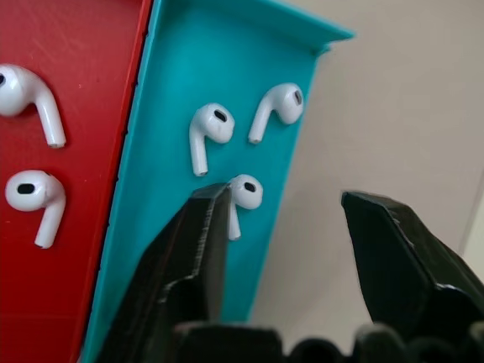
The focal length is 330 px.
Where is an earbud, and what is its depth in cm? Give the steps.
Position in the image: (32, 191)
Endpoints: (20, 172), (57, 227)
Size in the image = sqrt((57 - 20)^2 + (227 - 172)^2) = 66 px
Physical size ≈ 2.4 cm
Distance = focal length * physical size / size in the image = 330 * 2.4 / 66 = 12.0 cm
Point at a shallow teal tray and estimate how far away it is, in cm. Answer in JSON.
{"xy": [223, 42], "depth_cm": 13.5}
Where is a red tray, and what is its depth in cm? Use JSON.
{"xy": [76, 29], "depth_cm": 12.0}
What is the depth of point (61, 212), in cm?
12.6
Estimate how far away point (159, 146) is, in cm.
13.5
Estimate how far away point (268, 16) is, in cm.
12.6
